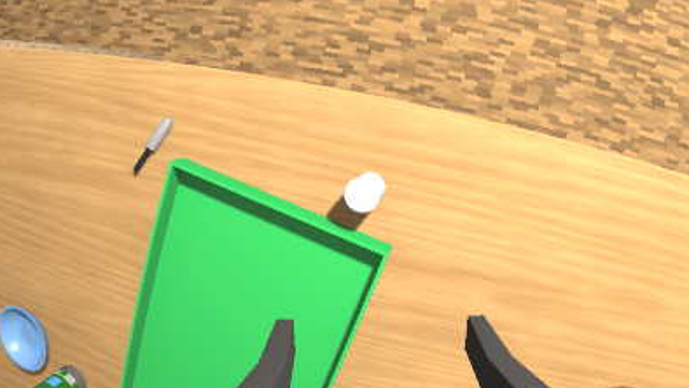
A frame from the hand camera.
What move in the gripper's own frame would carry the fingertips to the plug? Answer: 19 cm to the left, 1 cm up and 33 cm forward
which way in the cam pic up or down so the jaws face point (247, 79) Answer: up
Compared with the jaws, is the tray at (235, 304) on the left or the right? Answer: left
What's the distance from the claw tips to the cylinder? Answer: around 26 cm
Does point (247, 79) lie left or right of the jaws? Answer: left
